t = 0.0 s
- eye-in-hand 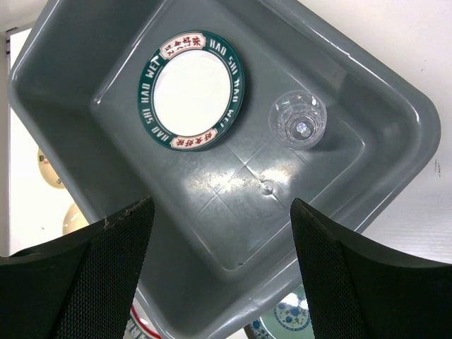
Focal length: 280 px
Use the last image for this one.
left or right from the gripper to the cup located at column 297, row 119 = right
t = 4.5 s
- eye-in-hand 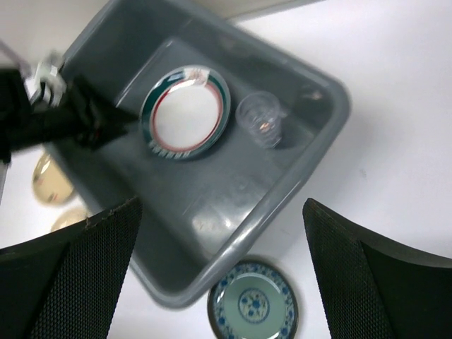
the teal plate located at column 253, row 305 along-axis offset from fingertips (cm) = 3.7
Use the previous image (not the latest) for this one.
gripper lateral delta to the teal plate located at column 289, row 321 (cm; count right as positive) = +9.2
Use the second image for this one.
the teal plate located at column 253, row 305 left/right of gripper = right
